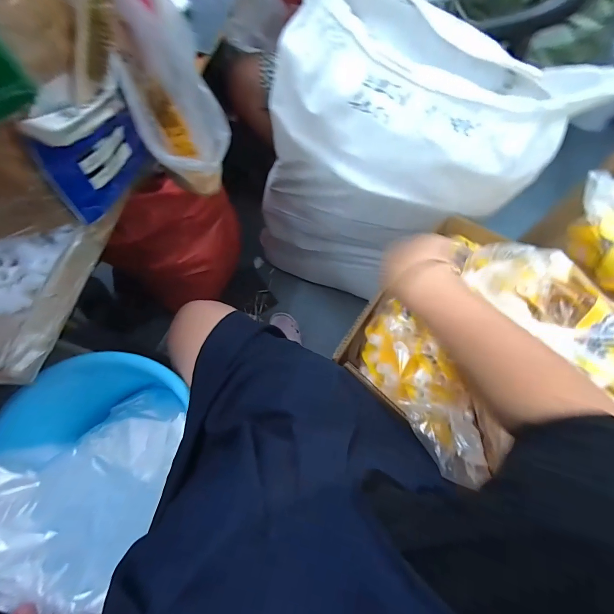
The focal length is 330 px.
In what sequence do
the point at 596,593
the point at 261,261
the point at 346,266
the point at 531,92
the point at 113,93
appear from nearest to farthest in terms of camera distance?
the point at 596,593
the point at 113,93
the point at 531,92
the point at 346,266
the point at 261,261

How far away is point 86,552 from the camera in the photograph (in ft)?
1.676

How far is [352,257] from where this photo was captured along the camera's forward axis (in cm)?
99.6

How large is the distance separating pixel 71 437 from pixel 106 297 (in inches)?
22.59

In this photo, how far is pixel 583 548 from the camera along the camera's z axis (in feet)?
0.551

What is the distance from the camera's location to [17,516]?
20.46 inches

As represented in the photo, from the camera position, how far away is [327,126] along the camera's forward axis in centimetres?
59.6

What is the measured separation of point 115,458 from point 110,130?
26.18 inches

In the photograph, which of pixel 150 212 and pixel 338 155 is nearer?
pixel 338 155

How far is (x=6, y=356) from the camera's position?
0.377m

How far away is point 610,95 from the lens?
0.443 meters

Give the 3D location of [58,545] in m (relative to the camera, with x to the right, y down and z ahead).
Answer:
(-0.385, 0.370, 0.511)

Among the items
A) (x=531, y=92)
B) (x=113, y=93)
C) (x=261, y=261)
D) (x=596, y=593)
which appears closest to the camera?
(x=596, y=593)

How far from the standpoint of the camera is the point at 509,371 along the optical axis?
1.053 feet

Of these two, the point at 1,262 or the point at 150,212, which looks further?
the point at 150,212

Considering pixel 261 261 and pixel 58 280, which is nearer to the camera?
pixel 58 280

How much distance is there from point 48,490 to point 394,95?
2.906 feet

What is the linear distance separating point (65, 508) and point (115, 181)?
558mm

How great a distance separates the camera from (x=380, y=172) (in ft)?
2.000

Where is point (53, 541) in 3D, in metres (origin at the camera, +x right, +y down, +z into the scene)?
(-0.396, 0.366, 0.515)

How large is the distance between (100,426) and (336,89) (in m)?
0.830

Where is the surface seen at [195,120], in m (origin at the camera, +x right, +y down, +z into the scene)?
(-0.153, -0.256, 0.453)

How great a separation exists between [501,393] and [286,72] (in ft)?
1.954
